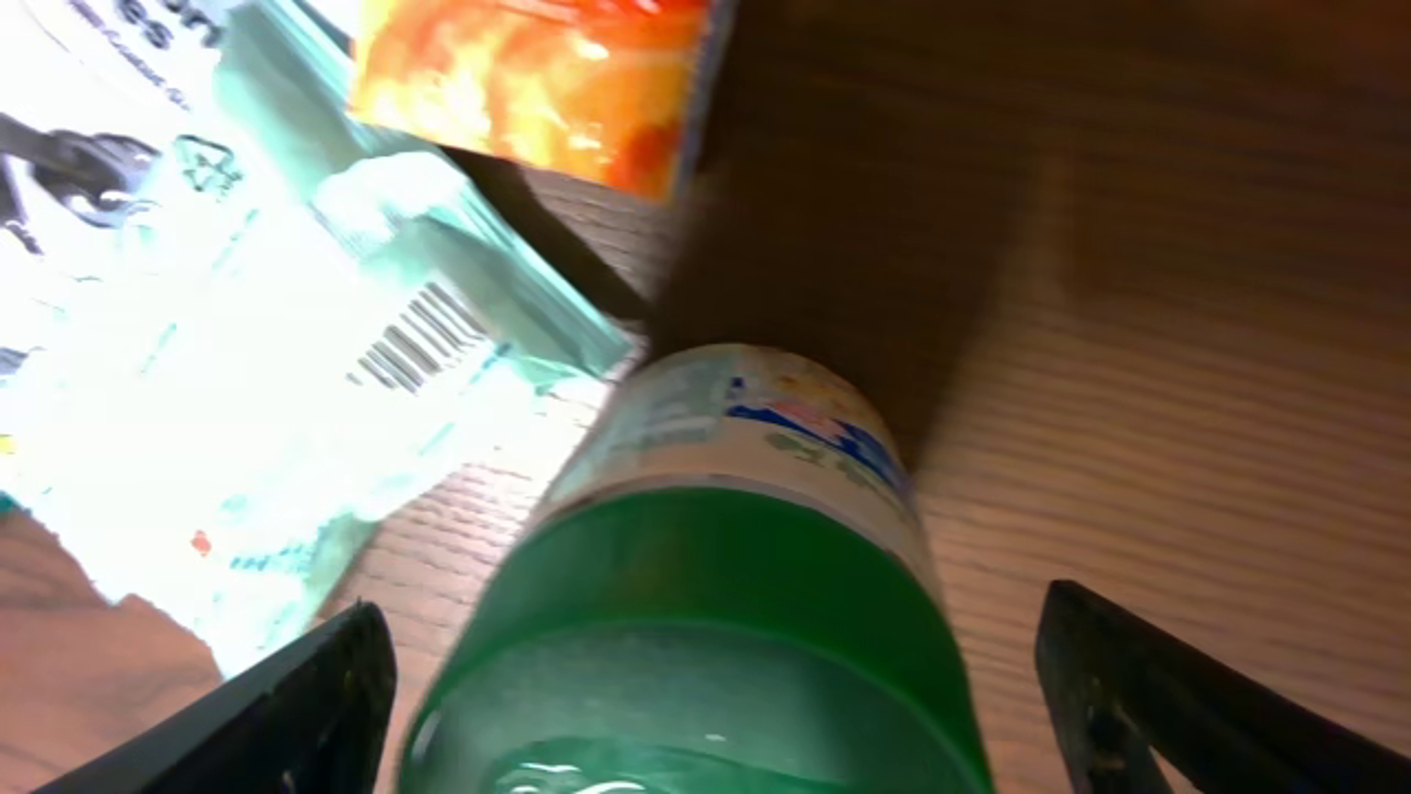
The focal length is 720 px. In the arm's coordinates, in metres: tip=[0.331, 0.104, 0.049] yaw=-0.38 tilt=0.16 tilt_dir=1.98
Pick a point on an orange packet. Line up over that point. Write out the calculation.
Orange packet: pixel (556, 84)
Spot straight below the gripper: (732, 469)
Gap right in the picture ≈ -0.024 m
Gap up in the picture ≈ 0.072 m
Picture right, in the arm's axes = (cos(yaw), sin(yaw)) = (cos(-0.38), sin(-0.38)) = (0.929, -0.371)
Picture up, in the arm's axes = (-sin(yaw), cos(yaw)) = (0.371, 0.929)
Move = gap right * picture right + gap up * picture up = -0.024 * (0.929, -0.371) + 0.072 * (0.371, 0.929) = (0.004, 0.076) m
Goal = tip + move = (0.331, 0.104) + (0.004, 0.076) = (0.335, 0.180) m
Length of the move = sqrt(0.004^2 + 0.076^2) = 0.076 m
Lined up before moving (within 0.02 m)? 0.076 >= 0.02, so no
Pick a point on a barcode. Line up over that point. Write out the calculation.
Barcode: pixel (433, 340)
Spot straight below the gripper: (732, 469)
Gap right in the picture ≈ -0.050 m
Gap up in the picture ≈ 0.033 m
Picture right, in the arm's axes = (cos(yaw), sin(yaw)) = (cos(-0.38), sin(-0.38)) = (0.929, -0.371)
Picture up, in the arm's axes = (-sin(yaw), cos(yaw)) = (0.371, 0.929)
Move = gap right * picture right + gap up * picture up = -0.050 * (0.929, -0.371) + 0.033 * (0.371, 0.929) = (-0.034, 0.049) m
Goal = tip + move = (0.331, 0.104) + (-0.034, 0.049) = (0.297, 0.153) m
Length of the move = sqrt((-0.034)^2 + 0.049^2) = 0.060 m
Lined up before moving (within 0.02 m)? 0.060 >= 0.02, so no
